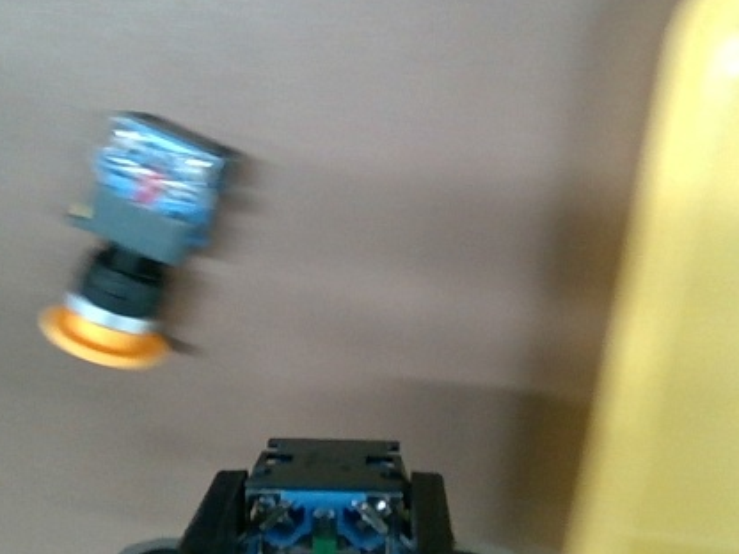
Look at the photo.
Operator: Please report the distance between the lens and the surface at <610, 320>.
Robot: ~245 millimeters
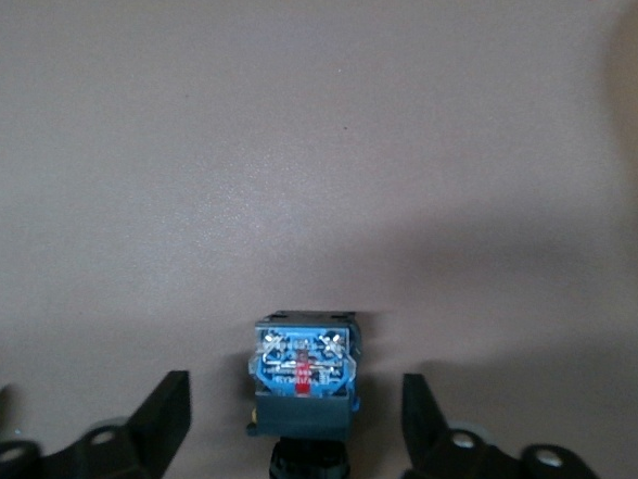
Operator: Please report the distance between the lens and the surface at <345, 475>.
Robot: ~155 millimeters
